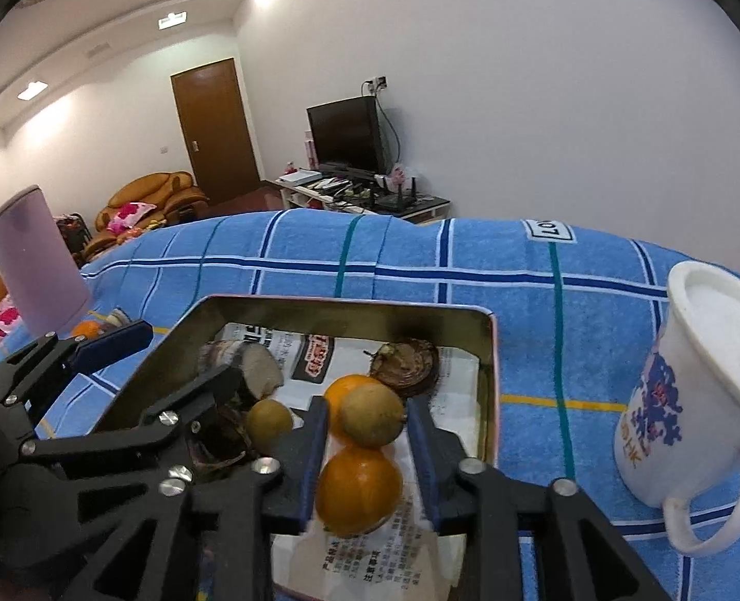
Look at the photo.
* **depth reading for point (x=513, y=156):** 1051 mm
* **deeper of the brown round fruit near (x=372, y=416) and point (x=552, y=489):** the brown round fruit near (x=372, y=416)
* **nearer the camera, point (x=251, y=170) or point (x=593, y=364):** point (x=593, y=364)
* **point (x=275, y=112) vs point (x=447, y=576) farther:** point (x=275, y=112)
